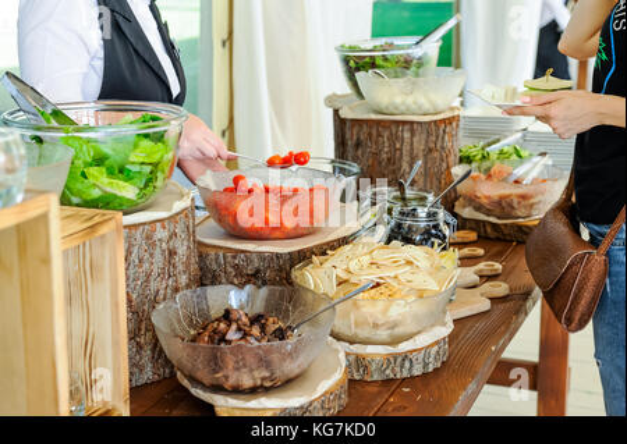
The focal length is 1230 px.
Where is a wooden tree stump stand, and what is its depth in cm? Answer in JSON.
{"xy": [156, 281], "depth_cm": 191.4}
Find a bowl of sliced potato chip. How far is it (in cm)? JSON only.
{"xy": [392, 292], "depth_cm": 191.6}
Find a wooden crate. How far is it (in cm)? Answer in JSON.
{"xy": [95, 308], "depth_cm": 169.1}
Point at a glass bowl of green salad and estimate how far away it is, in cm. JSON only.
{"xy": [385, 57], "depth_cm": 284.3}
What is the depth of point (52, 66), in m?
2.297
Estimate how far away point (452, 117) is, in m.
2.776
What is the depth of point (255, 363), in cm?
174.0
